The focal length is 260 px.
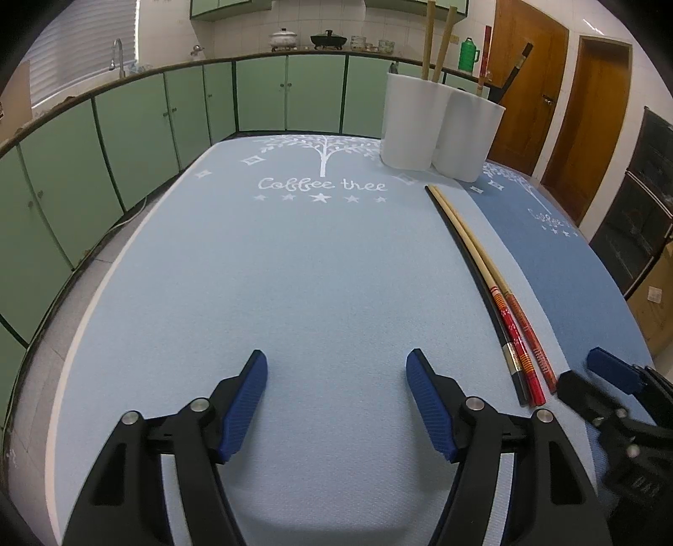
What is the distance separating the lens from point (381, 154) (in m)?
0.305

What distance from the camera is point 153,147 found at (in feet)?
3.378

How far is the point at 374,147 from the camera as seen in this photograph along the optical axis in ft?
1.134

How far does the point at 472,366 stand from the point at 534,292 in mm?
107

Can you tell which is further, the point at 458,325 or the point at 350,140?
the point at 350,140

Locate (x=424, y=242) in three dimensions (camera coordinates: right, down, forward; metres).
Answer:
(0.071, -0.035, 0.199)

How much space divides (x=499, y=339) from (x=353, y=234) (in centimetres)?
13.2

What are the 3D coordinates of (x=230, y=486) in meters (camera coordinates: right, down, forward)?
(-0.047, 0.089, 0.081)

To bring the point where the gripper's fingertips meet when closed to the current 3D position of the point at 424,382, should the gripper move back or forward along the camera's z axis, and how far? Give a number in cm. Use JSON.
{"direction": "back", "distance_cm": 3.4}

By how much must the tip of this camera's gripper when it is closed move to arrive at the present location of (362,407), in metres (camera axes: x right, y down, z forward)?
(0.012, 0.023, -0.017)

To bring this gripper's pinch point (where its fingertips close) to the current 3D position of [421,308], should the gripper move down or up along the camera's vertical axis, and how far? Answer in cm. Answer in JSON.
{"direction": "up", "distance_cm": 2.0}

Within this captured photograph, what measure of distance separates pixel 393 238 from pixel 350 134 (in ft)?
6.748

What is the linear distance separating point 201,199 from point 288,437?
0.753 ft

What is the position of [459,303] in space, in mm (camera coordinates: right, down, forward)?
(83, 12, 160)

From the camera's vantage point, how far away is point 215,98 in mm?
1421

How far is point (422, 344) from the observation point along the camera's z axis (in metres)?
0.138

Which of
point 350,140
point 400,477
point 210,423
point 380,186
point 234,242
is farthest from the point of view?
point 350,140

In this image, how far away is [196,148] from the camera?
1428mm

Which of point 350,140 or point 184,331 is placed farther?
point 350,140

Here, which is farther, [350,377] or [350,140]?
[350,140]

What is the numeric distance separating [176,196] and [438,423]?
299 millimetres

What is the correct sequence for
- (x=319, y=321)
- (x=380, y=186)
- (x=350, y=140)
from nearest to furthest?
1. (x=319, y=321)
2. (x=380, y=186)
3. (x=350, y=140)

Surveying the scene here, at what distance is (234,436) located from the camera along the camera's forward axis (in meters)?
0.070

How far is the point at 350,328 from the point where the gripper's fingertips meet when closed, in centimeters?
1.8

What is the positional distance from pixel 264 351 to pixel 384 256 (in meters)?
0.106

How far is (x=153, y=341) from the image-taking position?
12.3 cm

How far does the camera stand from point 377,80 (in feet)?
4.801
